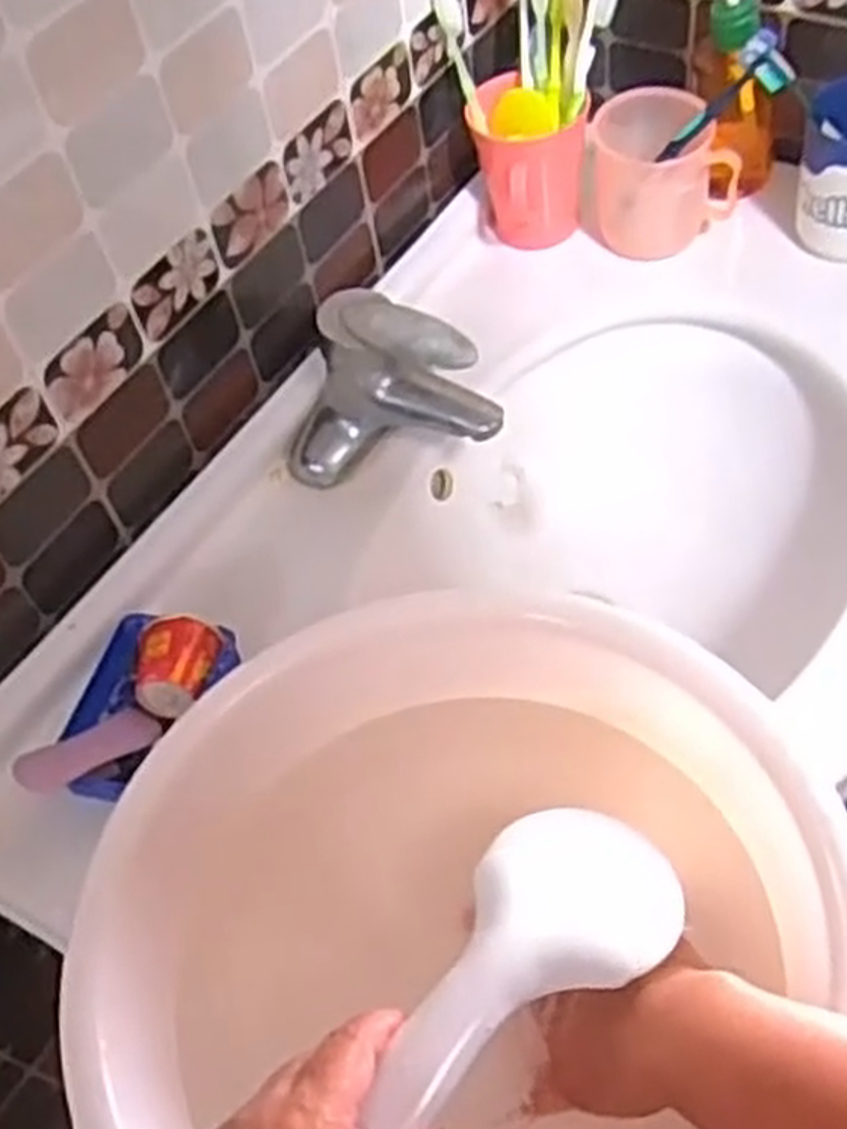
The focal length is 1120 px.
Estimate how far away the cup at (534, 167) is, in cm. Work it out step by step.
Endpoints: (515, 72), (515, 248)
Actual size ≈ 13.8 cm
Apparent size = 248 − 72 = 176 px
Depth = focal length × actual size ÷ apparent size = 1120 × 13.8 ÷ 176 = 87.8 cm
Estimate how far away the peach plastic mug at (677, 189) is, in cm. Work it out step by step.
Endpoints: (660, 86), (660, 260)
Actual size ≈ 13.4 cm
Apparent size = 260 − 86 = 174 px
Depth = focal length × actual size ÷ apparent size = 1120 × 13.4 ÷ 174 = 86.3 cm
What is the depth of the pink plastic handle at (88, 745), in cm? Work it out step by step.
Endpoints: (17, 783), (157, 719)
Actual size ≈ 8.8 cm
Apparent size = √((157 − 17)² + (783 − 719)²) = 154 px
Depth = focal length × actual size ÷ apparent size = 1120 × 8.8 ÷ 154 = 64.0 cm
